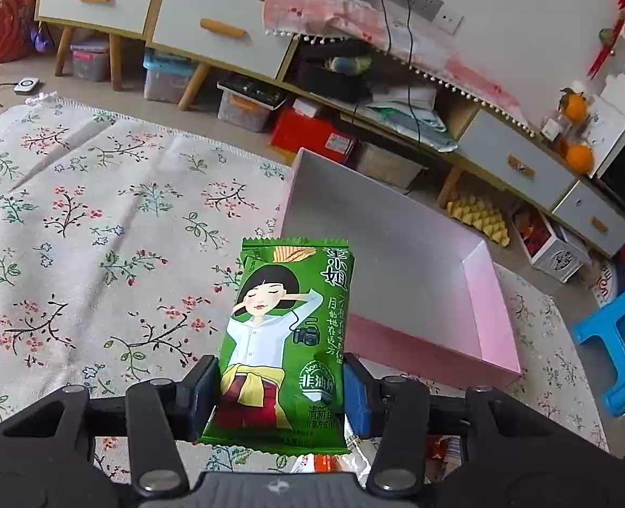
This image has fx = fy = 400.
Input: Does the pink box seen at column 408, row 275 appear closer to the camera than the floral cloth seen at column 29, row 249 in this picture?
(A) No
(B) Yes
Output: A
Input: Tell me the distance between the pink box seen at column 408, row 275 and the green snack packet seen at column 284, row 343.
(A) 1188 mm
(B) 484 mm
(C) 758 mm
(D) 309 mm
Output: D
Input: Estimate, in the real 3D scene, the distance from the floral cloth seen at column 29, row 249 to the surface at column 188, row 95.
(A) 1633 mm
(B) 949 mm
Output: B
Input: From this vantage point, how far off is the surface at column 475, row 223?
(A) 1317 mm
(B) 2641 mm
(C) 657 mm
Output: A
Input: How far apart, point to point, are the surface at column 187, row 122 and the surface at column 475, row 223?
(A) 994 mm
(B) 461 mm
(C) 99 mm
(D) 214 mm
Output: A
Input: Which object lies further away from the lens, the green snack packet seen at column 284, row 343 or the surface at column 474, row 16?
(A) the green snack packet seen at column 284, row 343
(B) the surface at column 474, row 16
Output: B
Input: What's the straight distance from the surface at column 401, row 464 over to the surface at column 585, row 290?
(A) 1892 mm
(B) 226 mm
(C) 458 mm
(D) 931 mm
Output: A
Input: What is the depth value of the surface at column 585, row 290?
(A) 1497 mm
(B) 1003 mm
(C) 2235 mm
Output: A
